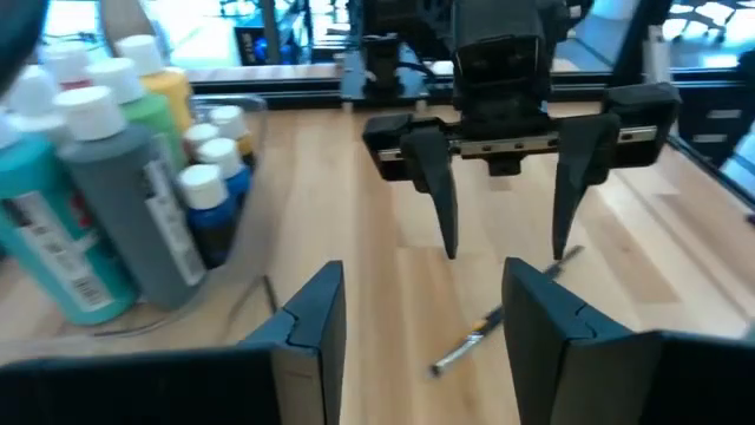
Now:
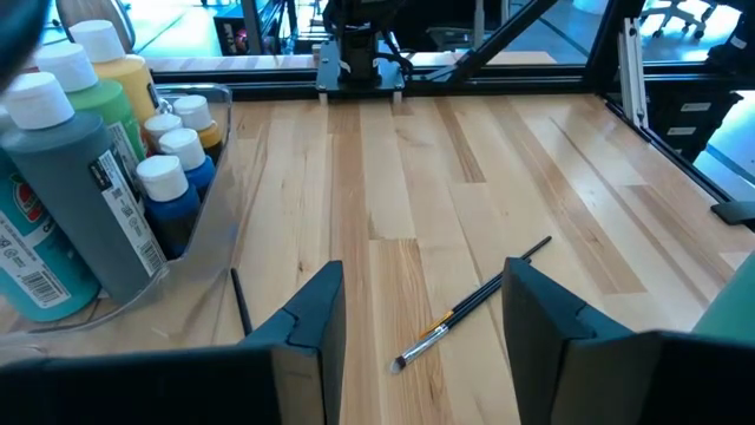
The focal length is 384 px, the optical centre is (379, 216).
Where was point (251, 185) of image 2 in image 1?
[280, 193]
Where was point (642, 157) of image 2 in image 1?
[671, 165]
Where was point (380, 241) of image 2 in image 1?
[409, 249]
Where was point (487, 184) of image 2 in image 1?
[513, 193]
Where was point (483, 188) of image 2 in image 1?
[509, 196]
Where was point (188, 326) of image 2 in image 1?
[225, 332]
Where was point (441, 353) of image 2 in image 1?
[476, 361]
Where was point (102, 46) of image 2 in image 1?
[145, 60]
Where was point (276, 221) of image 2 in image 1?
[306, 228]
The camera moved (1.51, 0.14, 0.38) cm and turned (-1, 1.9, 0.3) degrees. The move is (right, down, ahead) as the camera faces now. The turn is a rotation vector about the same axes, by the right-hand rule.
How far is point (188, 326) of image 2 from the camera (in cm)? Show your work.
Same point in image 1: (225, 332)
Lens distortion: small
Corrected for the turn = (225, 332) rotated by (1, -1.9, -0.3) degrees = (211, 327)
Shift in x = 211 - 188 = 23 px
Pixels from centre = 211 - 379 = -168 px
Depth = (focal length × move right - pixels from centre × move ahead) / shift = (384 × 1.51 - (-168) × 0.38) / 23 = (579.84 - (-63.84)) / 23 = 643.68 / 23 = 28.0 cm
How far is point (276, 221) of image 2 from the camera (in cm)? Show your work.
Same point in image 1: (306, 228)
Lens distortion: small
Corrected for the turn = (306, 228) rotated by (1, -1.9, -0.3) degrees = (293, 222)
Shift in x = 293 - 276 = 17 px
Pixels from centre = 293 - 379 = -86 px
Depth = (focal length × move right - pixels from centre × move ahead) / shift = (384 × 1.51 - (-86) × 0.38) / 17 = (579.84 - (-32.68)) / 17 = 612.52 / 17 = 36.0 cm
